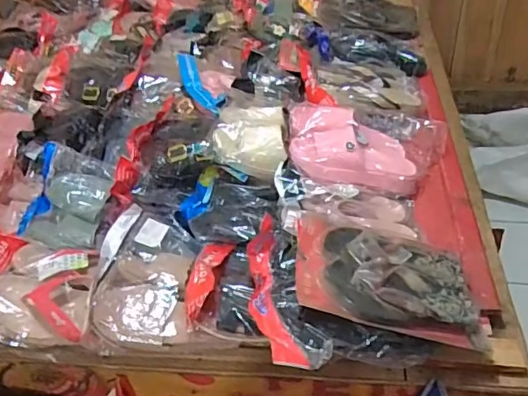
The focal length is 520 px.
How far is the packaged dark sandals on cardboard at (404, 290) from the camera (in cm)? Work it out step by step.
Edge pixels: (296, 257), (478, 307)
Actual span ≈ 28.4 cm
Span in pixels = √((478 - 296)² + (307 - 257)²) = 189 px
Distance = focal length · actual span / span in pixels = 520 · 28.4 / 189 = 78.1 cm
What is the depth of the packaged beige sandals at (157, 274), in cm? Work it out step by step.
Edge pixels: (136, 203), (136, 343)
Actual span ≈ 22.0 cm
Span in pixels = 343 - 203 = 140 px
Distance = focal length · actual span / span in pixels = 520 · 22.0 / 140 = 81.7 cm
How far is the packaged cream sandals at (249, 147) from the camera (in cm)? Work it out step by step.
Edge pixels: (211, 143), (284, 143)
Actual span ≈ 14.5 cm
Span in pixels = 284 - 211 = 73 px
Distance = focal length · actual span / span in pixels = 520 · 14.5 / 73 = 103.3 cm
